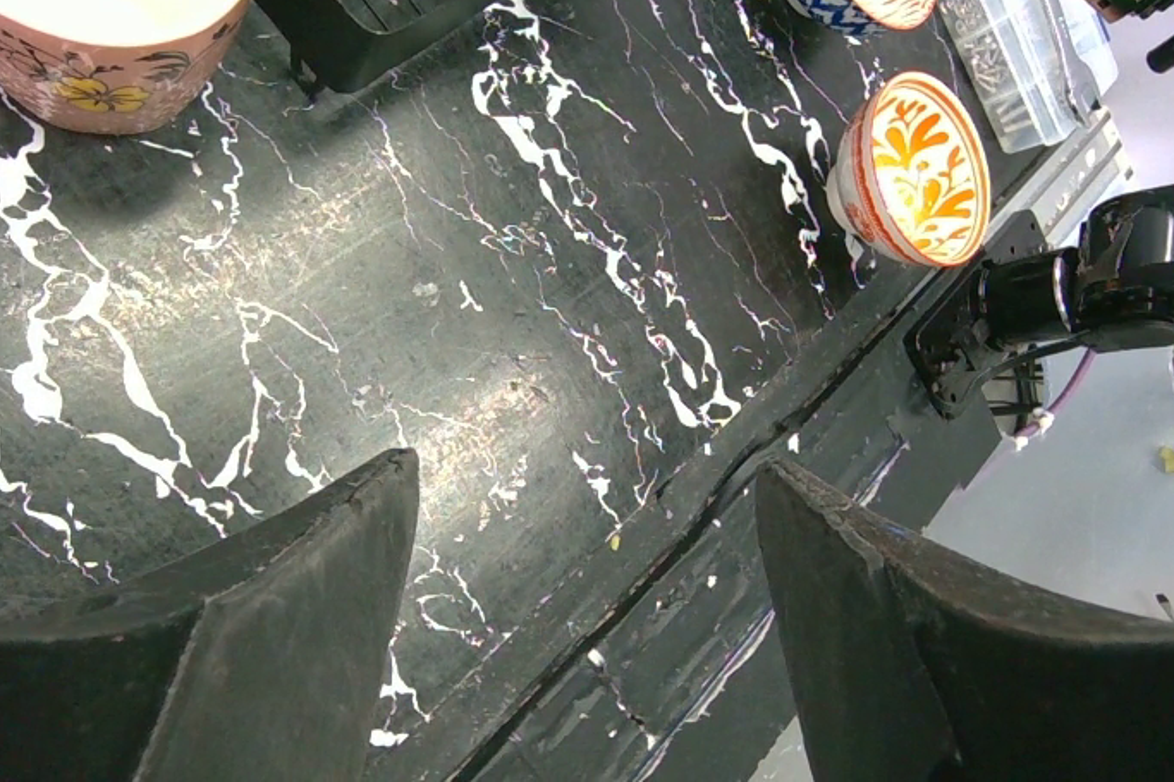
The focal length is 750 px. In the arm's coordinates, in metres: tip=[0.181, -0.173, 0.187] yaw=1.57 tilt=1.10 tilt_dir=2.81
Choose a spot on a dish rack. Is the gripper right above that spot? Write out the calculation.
Dish rack: at (337, 26)
Spot straight below the gripper: (346, 466)
Gap right in the picture ~ -0.025 m
Gap up in the picture ~ 0.153 m
Picture right, in the arm's axes = (cos(yaw), sin(yaw)) = (cos(1.57), sin(1.57)) = (0.001, 1.000)
Picture up, in the arm's axes = (-sin(yaw), cos(yaw)) = (-1.000, 0.001)
Move = gap right * picture right + gap up * picture up = -0.025 * (0.001, 1.000) + 0.153 * (-1.000, 0.001) = (-0.153, -0.025) m
Target = tip + move = (0.181, -0.173) + (-0.153, -0.025) = (0.028, -0.198) m
Distance to move = sqrt((-0.153)**2 + (-0.025)**2) = 0.155 m
Lined up (within 0.02 m)? 0.155 >= 0.02, so no
